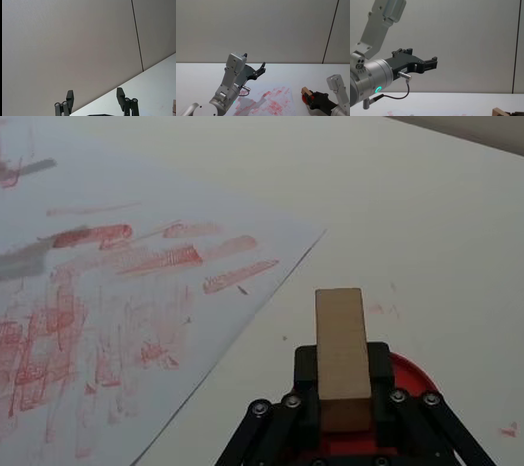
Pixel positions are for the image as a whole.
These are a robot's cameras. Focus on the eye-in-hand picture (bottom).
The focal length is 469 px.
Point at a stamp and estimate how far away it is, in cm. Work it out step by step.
Location: (343, 343)
Endpoints: (337, 288), (347, 433)
Apparent span = √((347 − 337)² + (433 − 288)²) = 145 px
Physical span ≈ 5.0 cm
Depth = focal length × physical span / apparent span = 469 × 5.0 / 145 = 16.2 cm
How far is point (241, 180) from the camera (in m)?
0.317
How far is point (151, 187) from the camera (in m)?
0.305
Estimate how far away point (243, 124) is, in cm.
36.8
